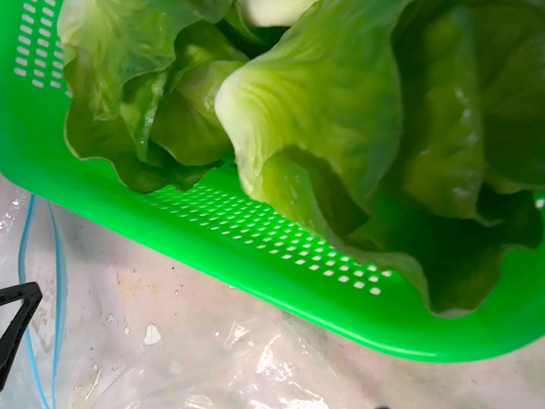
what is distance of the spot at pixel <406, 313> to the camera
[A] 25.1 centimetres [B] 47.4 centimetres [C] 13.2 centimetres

[C]

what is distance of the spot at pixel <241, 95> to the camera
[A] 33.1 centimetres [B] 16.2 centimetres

[B]

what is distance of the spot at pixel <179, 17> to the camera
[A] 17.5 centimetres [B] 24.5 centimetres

[A]

